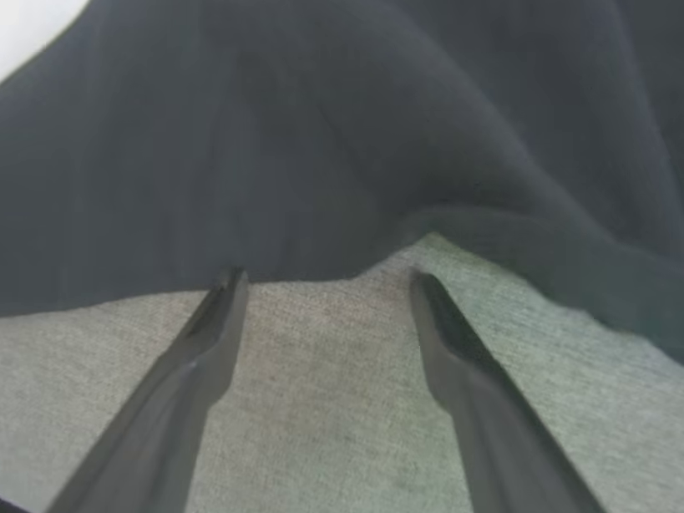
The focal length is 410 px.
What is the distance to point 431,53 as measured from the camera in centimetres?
9.3

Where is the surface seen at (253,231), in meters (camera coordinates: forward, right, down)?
(0.104, -0.022, -0.006)

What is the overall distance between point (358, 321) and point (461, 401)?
37mm

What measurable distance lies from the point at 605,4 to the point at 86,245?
0.141 meters

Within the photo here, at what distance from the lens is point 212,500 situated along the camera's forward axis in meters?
0.120

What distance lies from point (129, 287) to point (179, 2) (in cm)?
7.6

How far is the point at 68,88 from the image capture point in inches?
4.07

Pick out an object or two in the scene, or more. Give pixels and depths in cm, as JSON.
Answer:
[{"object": "black sleeve", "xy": [363, 112], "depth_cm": 9.9}]

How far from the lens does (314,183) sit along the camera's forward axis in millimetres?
103

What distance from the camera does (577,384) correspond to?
109 millimetres

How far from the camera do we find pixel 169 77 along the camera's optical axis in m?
0.102

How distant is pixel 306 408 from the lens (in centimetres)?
11.3

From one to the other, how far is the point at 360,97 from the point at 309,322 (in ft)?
0.190

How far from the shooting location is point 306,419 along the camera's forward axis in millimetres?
114

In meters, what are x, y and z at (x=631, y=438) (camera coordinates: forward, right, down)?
(0.109, 0.074, 0.046)
